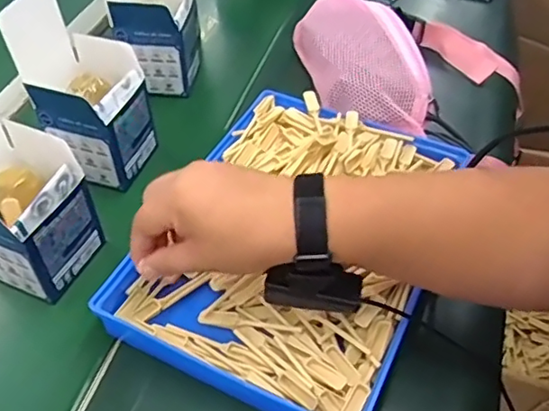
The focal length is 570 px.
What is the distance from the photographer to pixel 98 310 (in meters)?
0.45

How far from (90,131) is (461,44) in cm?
47.2

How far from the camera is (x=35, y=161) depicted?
1.705 feet

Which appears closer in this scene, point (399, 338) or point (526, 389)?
point (399, 338)

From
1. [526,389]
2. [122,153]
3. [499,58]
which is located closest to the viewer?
[122,153]

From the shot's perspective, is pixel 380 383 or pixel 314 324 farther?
pixel 314 324

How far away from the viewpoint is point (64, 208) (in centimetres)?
48.2

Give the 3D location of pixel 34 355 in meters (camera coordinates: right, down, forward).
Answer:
(-0.209, 0.131, 0.494)

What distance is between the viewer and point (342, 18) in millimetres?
703

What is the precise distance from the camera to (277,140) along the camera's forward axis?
59.4 cm

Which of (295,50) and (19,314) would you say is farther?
(295,50)

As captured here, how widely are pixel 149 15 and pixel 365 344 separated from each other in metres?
0.42

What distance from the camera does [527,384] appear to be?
632 mm

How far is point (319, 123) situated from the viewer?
599 millimetres

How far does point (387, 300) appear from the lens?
47.1 centimetres

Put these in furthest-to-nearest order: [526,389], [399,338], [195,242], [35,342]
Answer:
[526,389] → [35,342] → [399,338] → [195,242]

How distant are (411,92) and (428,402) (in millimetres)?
336

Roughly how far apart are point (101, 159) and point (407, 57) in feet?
1.16

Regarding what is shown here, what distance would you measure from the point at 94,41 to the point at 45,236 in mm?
223

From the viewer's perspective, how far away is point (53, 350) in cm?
50.2

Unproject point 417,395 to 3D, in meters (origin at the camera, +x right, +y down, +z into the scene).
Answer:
(0.110, 0.146, 0.441)

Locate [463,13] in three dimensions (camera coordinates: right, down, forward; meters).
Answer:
(0.284, -0.289, 0.869)

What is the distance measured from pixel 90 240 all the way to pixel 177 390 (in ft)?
0.55
